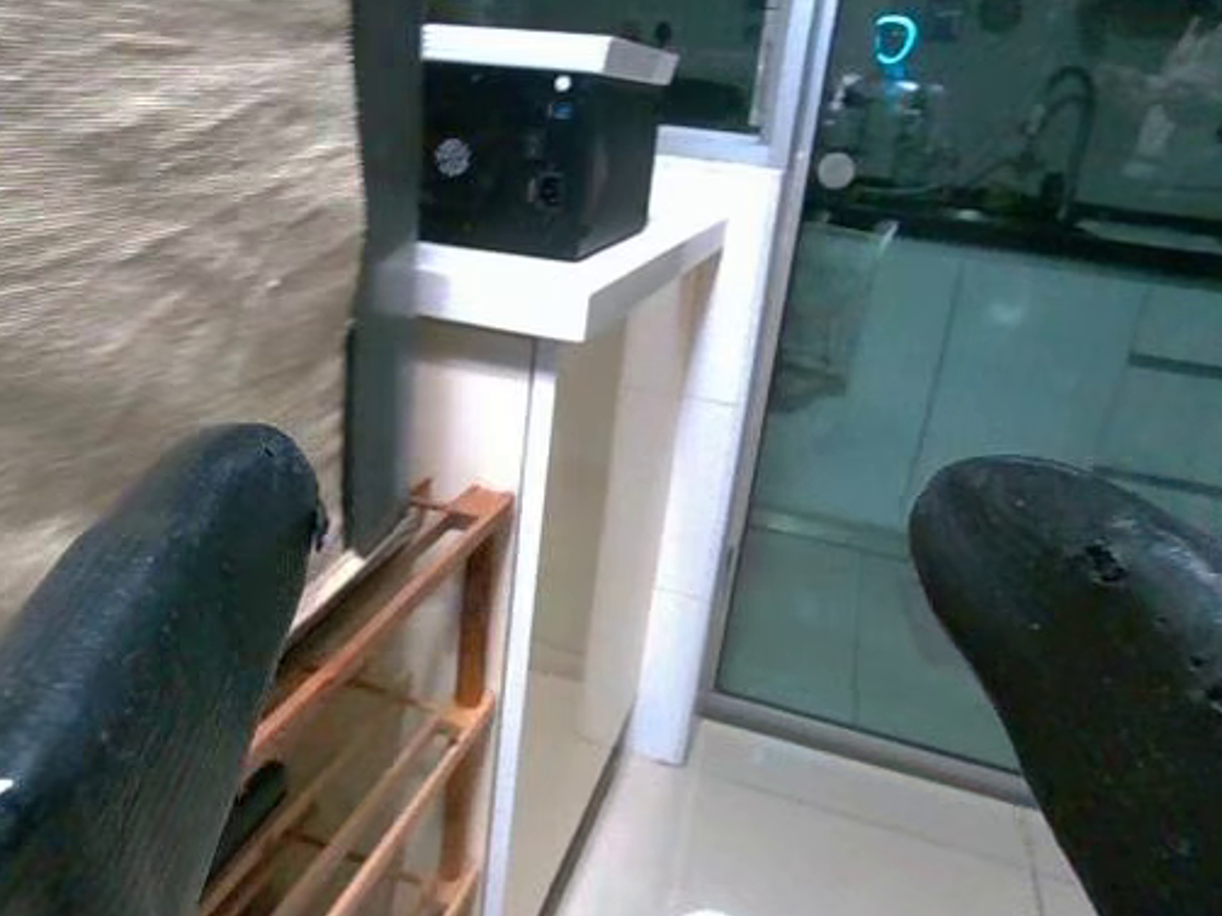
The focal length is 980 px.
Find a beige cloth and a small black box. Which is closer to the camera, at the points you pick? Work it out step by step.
Beige cloth: pixel (71, 210), depth ~ 29.6 cm
Small black box: pixel (540, 149), depth ~ 70.7 cm
Depths: 29.6 < 70.7
Closer to the camera: beige cloth
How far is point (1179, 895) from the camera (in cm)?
6.8
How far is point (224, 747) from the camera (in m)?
0.08
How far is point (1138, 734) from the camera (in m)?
0.07
